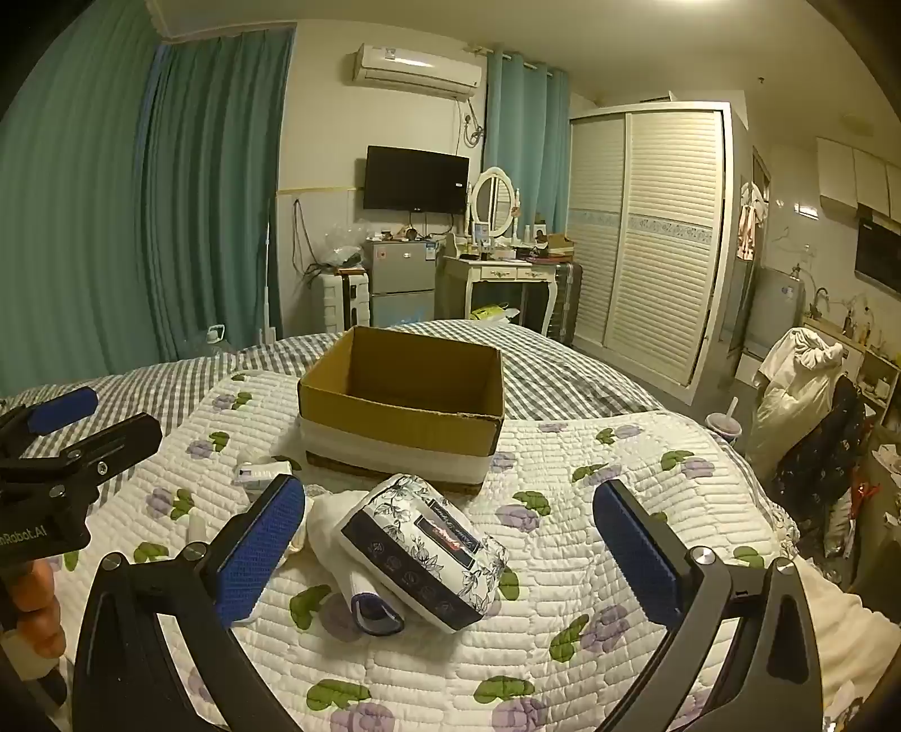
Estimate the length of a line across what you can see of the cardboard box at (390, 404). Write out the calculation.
Physical span ~ 20.8 cm
Endpoints: (298, 389), (501, 424)
Apparent span = sqrt((501 - 298)**2 + (424 - 389)**2) = 206 px
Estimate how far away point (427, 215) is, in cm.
218.0
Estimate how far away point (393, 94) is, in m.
1.713
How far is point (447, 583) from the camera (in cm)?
19.9
